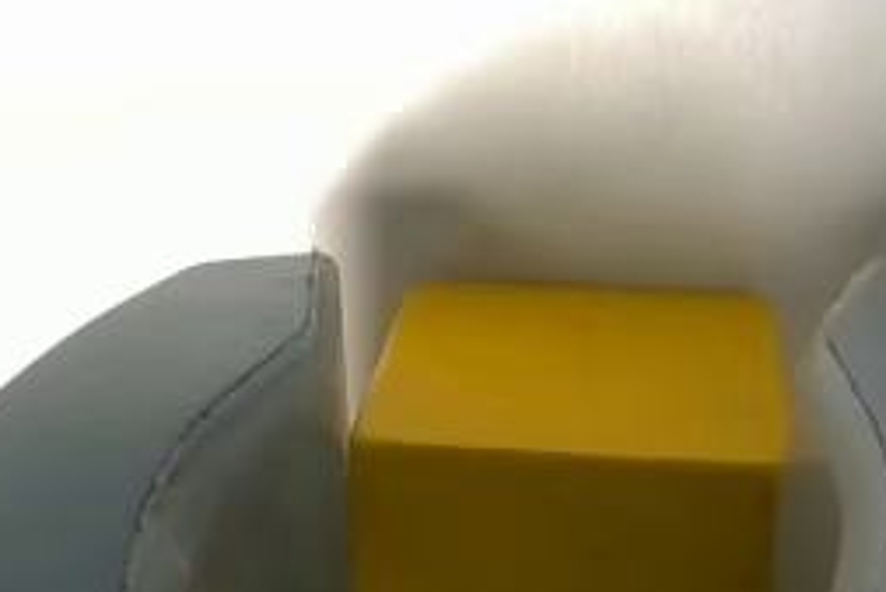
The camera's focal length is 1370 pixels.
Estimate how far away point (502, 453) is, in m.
0.12
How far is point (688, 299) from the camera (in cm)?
15.1
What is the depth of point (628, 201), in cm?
15.1
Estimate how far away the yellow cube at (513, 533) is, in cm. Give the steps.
Real size ≈ 3.8 cm
Endpoints: (352, 527), (775, 544)
Size in the image = √((775 - 352)² + (544 - 527)²) = 423 px
Depth = focal length × real size / size in the image = 1370 × 3.8 / 423 = 12.3 cm
